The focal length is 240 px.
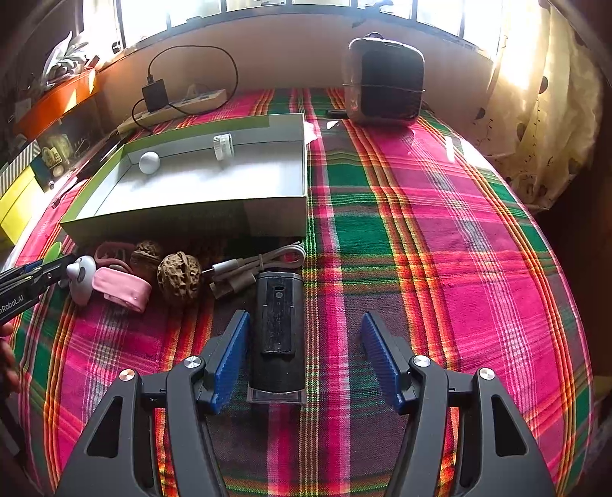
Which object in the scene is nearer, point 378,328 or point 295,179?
point 378,328

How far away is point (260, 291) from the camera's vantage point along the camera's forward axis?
11.7 cm

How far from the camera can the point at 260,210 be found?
13.9 centimetres

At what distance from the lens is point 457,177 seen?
21.7cm

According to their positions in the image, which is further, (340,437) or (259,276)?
(259,276)

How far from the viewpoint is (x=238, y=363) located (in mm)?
93

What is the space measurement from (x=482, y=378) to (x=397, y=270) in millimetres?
93

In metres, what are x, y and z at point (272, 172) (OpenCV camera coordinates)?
(-0.029, -0.077, 0.206)

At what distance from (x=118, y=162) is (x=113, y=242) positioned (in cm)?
15.8

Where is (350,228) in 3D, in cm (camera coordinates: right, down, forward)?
(3.3, -2.0, 16.4)

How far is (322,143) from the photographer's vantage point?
0.808 feet

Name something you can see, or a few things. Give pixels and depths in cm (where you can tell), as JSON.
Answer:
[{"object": "bundled white cable", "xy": [260, 268]}, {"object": "small dark heater-like appliance", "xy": [384, 86], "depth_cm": 23.1}]

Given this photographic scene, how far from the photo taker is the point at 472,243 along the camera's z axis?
0.157m

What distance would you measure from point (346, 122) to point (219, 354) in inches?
12.88

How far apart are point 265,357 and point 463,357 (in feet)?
0.367

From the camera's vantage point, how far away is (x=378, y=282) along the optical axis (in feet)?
0.456

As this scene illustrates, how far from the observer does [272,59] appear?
1.233 ft

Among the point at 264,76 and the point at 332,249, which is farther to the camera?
the point at 264,76
